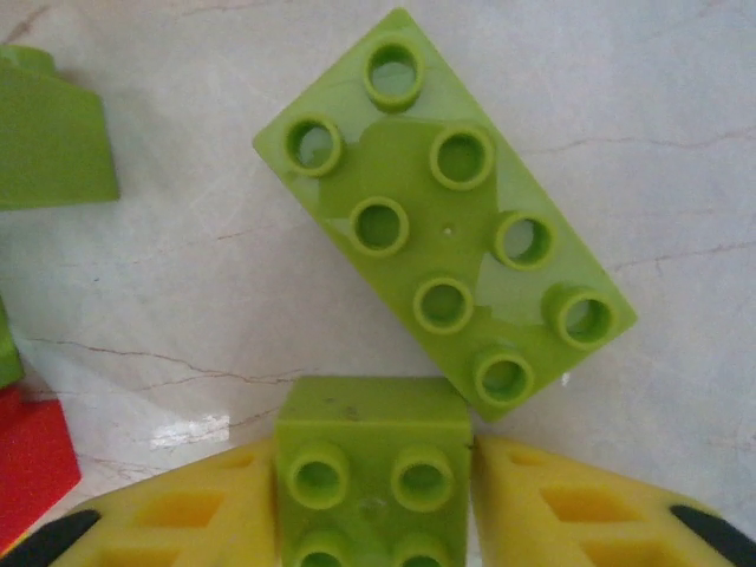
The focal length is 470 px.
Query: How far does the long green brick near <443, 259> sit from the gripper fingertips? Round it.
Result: 4cm
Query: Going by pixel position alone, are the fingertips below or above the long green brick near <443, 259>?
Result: below
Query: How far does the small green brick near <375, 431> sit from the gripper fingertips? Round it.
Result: 2cm
